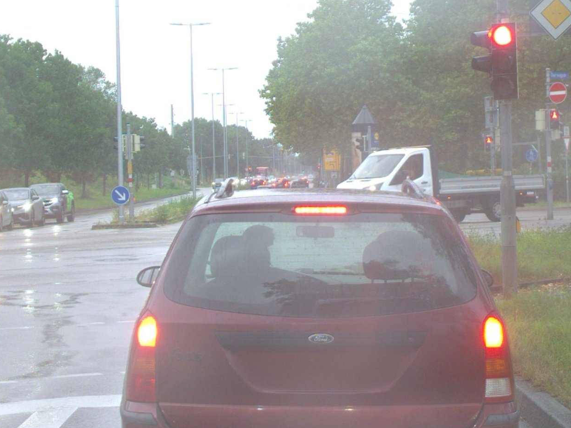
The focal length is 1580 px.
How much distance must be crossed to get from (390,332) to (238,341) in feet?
1.93

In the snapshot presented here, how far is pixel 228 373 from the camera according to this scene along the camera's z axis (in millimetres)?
6115

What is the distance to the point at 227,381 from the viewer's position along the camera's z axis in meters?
6.12

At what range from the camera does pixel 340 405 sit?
19.9ft

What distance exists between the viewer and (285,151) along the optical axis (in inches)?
240

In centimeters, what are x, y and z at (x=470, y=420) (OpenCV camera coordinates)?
(72, 80, 613)

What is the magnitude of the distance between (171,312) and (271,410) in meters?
0.55

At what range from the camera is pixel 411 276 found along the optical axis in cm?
615

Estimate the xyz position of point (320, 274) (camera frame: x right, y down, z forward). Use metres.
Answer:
(0.14, 0.23, 6.16)

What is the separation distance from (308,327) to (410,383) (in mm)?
450

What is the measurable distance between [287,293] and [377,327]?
1.21 ft

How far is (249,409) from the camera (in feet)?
19.9

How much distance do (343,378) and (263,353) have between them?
322mm

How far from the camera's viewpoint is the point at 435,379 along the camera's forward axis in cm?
604

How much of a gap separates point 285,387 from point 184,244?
0.68 metres

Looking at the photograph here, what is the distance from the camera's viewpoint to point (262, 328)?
613 centimetres

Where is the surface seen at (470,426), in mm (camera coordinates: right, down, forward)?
(715, 814, 6091)

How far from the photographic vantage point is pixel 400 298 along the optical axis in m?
6.14
